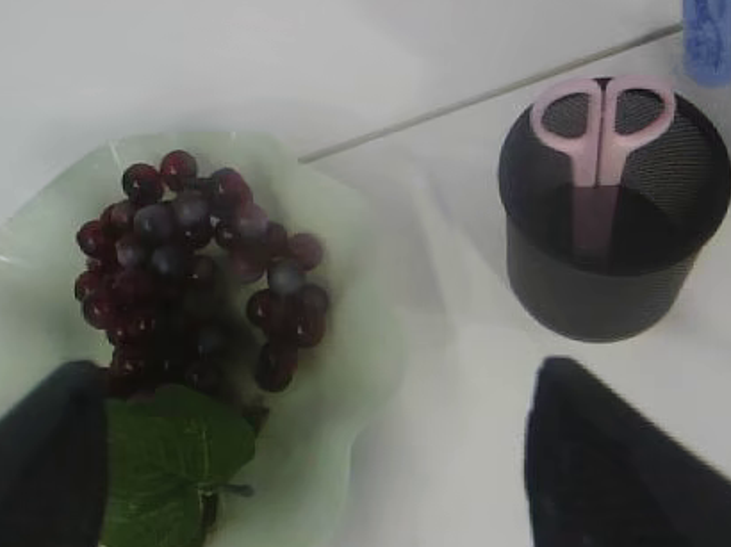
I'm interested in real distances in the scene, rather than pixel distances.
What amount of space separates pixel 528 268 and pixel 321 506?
0.130 m

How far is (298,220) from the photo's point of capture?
43.3 centimetres

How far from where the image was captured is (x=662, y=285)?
0.349 metres

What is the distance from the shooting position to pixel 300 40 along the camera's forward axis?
50.8cm

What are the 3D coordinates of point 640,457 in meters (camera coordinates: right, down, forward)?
(0.028, 0.018, 0.095)

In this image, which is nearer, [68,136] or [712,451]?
[712,451]

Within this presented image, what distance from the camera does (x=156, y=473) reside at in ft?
1.161

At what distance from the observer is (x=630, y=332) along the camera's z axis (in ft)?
1.346

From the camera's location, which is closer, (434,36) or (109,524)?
(109,524)

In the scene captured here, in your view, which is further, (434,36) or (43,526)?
(434,36)

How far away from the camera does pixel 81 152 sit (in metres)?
0.507

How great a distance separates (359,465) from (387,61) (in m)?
0.222

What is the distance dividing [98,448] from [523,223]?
258mm

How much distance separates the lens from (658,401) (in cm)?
41.1

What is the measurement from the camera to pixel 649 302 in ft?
1.204

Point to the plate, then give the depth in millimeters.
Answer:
(344,378), 410 millimeters

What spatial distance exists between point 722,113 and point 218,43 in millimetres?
281

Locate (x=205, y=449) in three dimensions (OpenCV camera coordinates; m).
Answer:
(-0.065, 0.071, 0.362)
